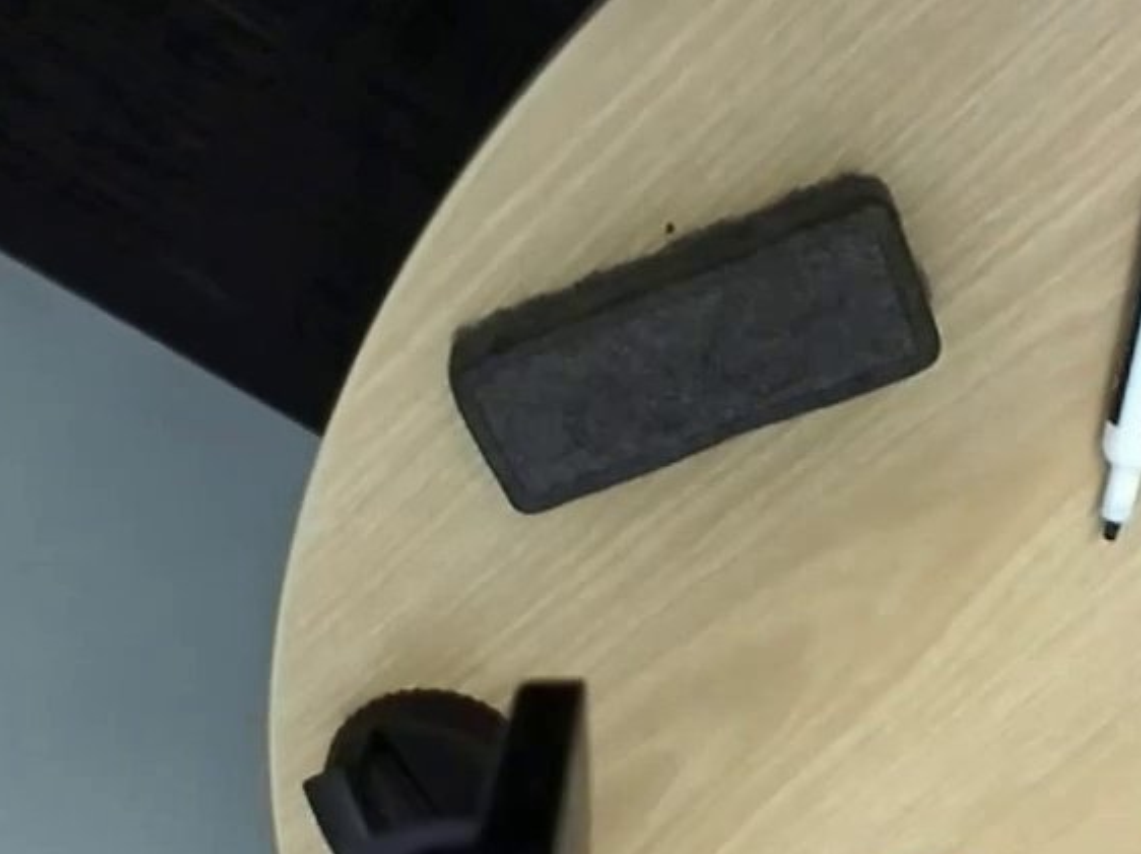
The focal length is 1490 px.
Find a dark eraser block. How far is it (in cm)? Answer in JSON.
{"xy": [768, 319], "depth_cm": 38.0}
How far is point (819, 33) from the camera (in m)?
0.373
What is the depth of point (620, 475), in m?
0.402
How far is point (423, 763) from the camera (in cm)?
45.8
